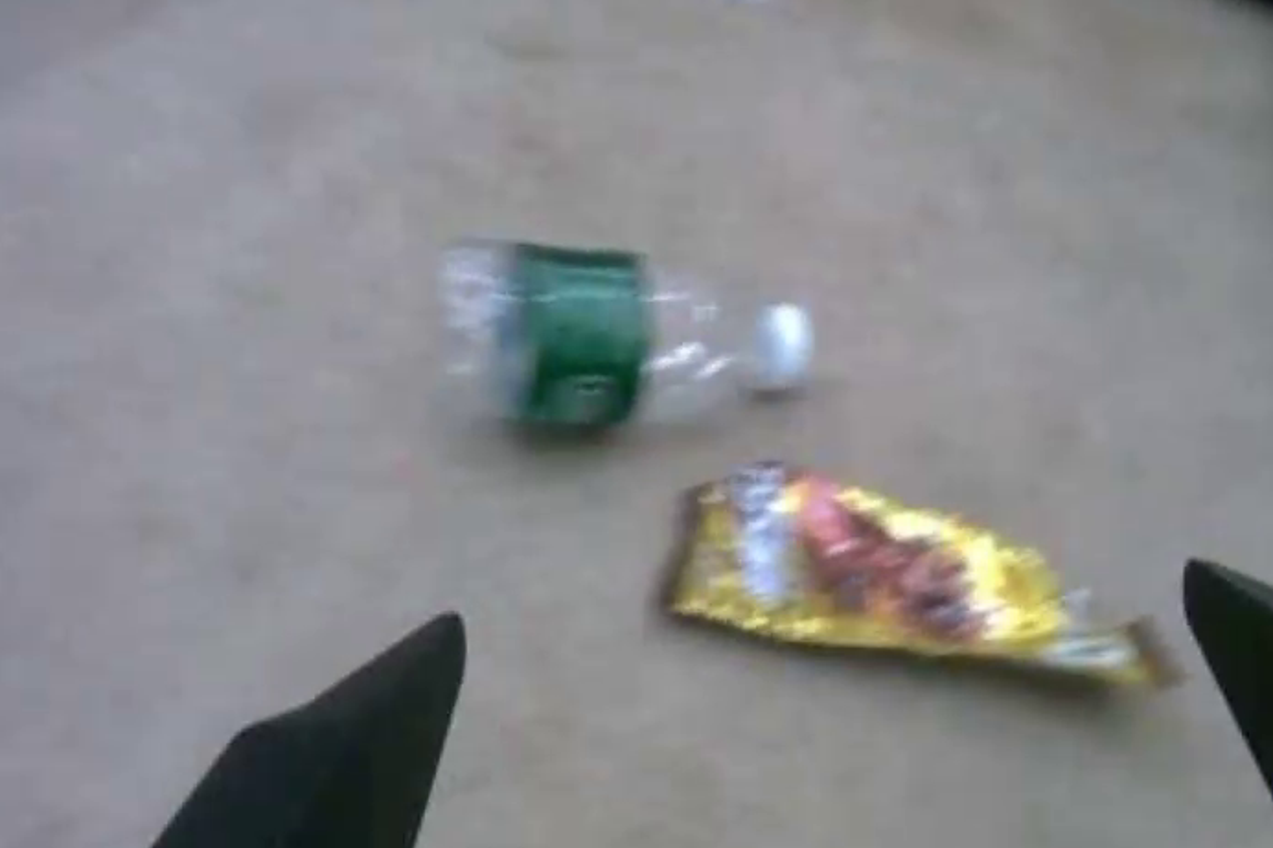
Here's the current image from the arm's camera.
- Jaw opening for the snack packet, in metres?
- ~0.060 metres.
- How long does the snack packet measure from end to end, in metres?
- ~0.204 metres.
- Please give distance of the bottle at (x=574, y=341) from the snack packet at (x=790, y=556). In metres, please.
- ~0.112 metres.
